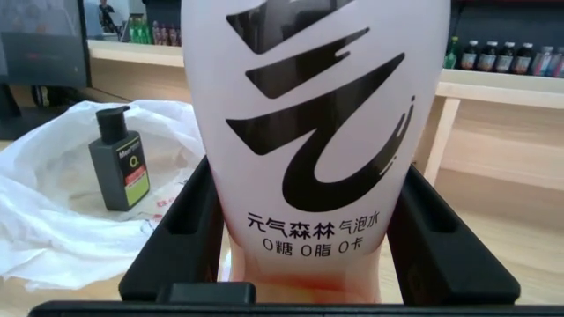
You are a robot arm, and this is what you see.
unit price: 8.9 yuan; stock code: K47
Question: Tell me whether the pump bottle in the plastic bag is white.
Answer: No, it's mostly black.

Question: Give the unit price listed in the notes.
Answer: 8.9 yuan

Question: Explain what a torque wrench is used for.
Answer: It is used to tighten a nut or bolt to a specific torque.

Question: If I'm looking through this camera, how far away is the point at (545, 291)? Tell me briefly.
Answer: I'd say 303 mm.

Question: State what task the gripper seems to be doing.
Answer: It seems to be grasping or handling a white drink bottle.

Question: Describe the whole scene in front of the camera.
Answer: A white bottle with a large black character and smaller Chinese text fills the middle of the view, between two black gripper fingers. Behind it are light wooden shelves with a row of small bottles, and on the left a black pump bottle sits in a white plastic bag. Part of a dark screen shows at the left edge.

